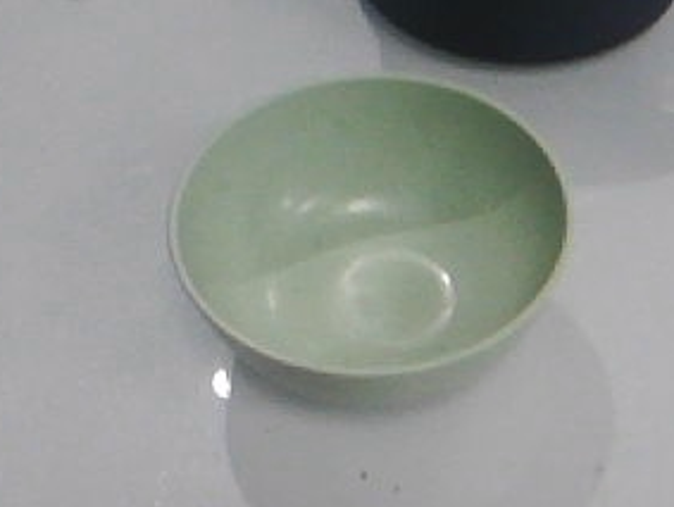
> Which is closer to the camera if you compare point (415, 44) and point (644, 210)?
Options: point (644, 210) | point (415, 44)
point (644, 210)
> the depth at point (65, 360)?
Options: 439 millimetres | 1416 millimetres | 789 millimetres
439 millimetres
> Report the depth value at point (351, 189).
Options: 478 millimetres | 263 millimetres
478 millimetres
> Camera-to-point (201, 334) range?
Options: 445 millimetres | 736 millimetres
445 millimetres
